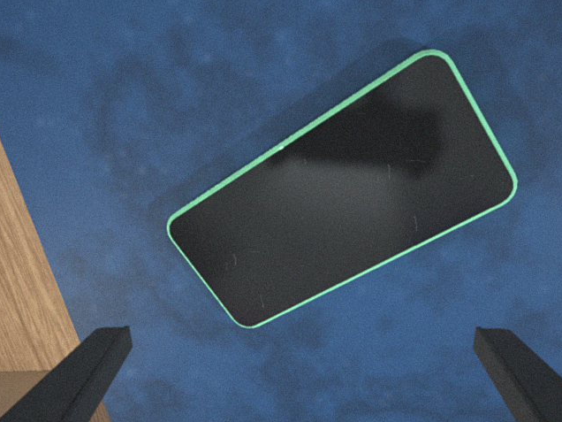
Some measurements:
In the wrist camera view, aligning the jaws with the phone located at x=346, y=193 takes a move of 21 millimetres to the right and 11 millimetres up.
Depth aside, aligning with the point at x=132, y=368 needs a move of 104 millimetres to the left and 114 millimetres down.
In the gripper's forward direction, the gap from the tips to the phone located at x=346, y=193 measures 85 millimetres.
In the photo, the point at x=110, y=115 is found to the left of the gripper.
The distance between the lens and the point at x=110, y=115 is 195 millimetres.
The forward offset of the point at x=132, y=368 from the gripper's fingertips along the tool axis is 111 millimetres.
